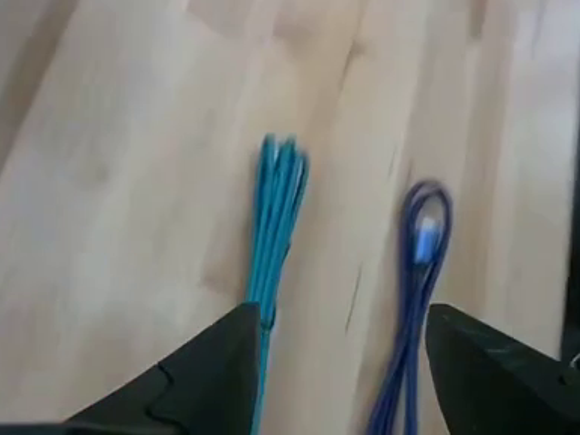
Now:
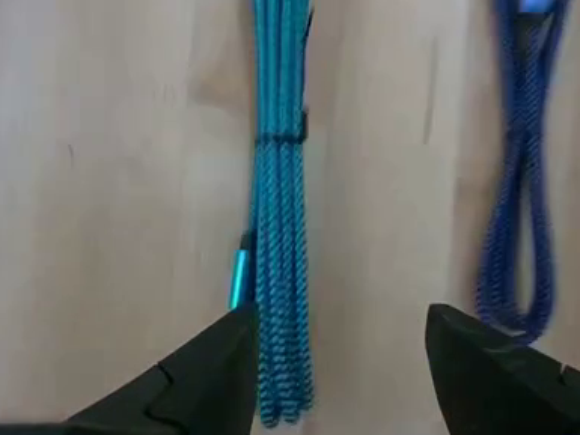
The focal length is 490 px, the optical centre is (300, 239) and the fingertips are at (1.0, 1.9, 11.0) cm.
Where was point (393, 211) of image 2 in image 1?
[318, 381]
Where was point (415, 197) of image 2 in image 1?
[333, 372]
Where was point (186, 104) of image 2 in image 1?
[198, 284]
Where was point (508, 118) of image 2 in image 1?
[399, 327]
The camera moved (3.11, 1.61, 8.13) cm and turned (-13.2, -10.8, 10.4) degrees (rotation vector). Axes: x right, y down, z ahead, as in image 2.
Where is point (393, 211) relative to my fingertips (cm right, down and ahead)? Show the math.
Same point in image 1: (318, 381)
Lens distortion: small
Without the rotation = (318, 381) rotated by (13.2, 10.8, -10.4) degrees = (425, 253)
Shift in y = 253 - 211 = 42 px
Pixels from centre = 253 - 239 = 14 px
Depth = (focal length × move down - pixels from centre × move ahead) / shift = (490 × 1.61 - 14 × 8.13) / 42 = (788.9 - 113.82) / 42 = 675.08 / 42 = 16.1 cm
Right of the camera = (x - centre x) × depth / focal length = (393 - 300) × 16.1 / 490 = 3.1 cm
Down from the camera = (y - centre y) × depth / focal length = (211 - 239) × 16.1 / 490 = -0.9 cm
Offset = (right, down, depth) - fingertips = (3.1, -0.9, 16.1) - (1.0, 1.9, 11.0) = (2.1, -2.8, 5.1) cm
If I closed now, would that point be between the fingertips? no
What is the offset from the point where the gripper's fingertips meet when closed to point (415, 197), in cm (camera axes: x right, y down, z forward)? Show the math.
Same point in image 1: (333, 372)
Lens distortion: small
Without the rotation = (333, 372) rotated by (13.2, 10.8, -10.4) degrees = (439, 242)
Shift in y = 242 - 197 = 45 px
Pixels from centre = 242 - 239 = 3 px
Depth = (focal length × move down - pixels from centre × move ahead) / shift = (490 × 1.61 - 3 × 8.13) / 45 = (788.9 - 24.39) / 45 = 764.51 / 45 = 17.0 cm
Right of the camera = (x - centre x) × depth / focal length = (415 - 300) × 17.0 / 490 = 4.0 cm
Down from the camera = (y - centre y) × depth / focal length = (197 - 239) × 17.0 / 490 = -1.5 cm
Offset = (right, down, depth) - fingertips = (4.0, -1.5, 17.0) - (1.0, 1.9, 11.0) = (3.0, -3.4, 6.0) cm
If I closed now, would that point be between the fingertips? no
